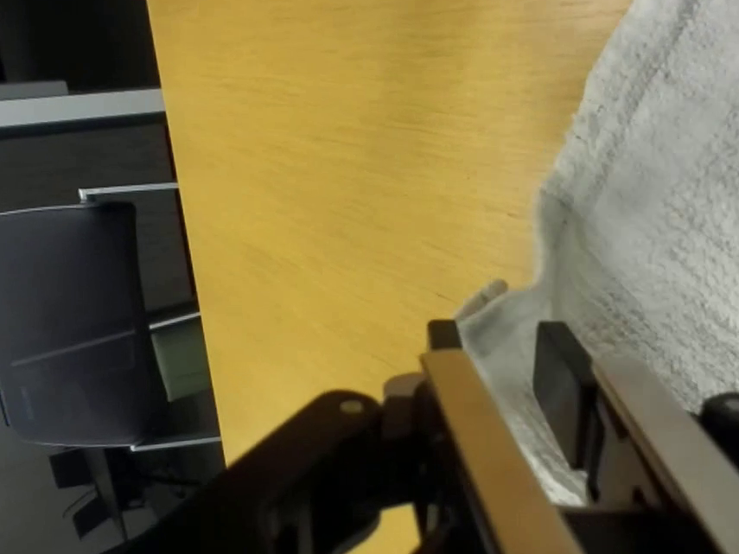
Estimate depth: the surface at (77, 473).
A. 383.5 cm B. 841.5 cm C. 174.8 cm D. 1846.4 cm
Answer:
A
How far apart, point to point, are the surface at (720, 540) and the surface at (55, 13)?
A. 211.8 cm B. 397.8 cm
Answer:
B
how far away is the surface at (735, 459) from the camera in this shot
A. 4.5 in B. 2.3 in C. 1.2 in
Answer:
A
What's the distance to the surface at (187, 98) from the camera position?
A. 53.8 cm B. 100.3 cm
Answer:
A
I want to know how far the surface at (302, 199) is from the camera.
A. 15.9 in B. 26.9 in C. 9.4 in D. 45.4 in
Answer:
A
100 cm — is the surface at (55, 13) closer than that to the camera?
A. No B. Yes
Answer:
A
